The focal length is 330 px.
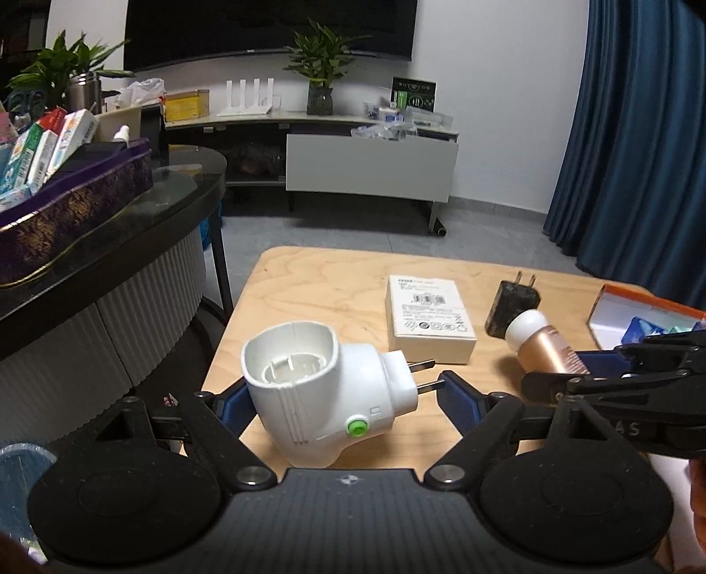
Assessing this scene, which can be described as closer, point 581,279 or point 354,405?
point 354,405

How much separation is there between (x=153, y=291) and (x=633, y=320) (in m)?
0.55

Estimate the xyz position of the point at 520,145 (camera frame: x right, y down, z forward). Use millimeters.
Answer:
(874, -820, 1416)

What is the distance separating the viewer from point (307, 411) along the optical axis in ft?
0.37

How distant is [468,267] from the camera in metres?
0.37

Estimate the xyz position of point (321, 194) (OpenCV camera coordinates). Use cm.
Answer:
(-15.1, -54.7, 159.8)

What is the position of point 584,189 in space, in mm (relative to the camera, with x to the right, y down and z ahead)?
(1101, -538, 1212)

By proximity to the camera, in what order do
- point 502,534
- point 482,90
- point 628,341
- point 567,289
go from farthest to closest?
1. point 482,90
2. point 567,289
3. point 628,341
4. point 502,534

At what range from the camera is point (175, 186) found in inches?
14.50

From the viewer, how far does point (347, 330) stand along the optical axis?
267 mm

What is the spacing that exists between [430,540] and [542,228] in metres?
1.99

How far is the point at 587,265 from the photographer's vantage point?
4.113 feet

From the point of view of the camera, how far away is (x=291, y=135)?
39.48 inches

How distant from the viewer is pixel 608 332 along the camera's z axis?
0.28 m

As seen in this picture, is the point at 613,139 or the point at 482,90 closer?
the point at 613,139

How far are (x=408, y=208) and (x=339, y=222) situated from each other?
15.82 inches

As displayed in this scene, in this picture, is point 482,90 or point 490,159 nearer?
point 482,90

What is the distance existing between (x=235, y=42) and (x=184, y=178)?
4.030ft

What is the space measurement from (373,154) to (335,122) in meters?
0.20

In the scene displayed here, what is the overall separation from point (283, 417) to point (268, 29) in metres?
1.59

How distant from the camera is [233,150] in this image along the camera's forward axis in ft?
3.79

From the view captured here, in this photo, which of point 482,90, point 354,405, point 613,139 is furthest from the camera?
point 482,90

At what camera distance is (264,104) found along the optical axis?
1262 millimetres
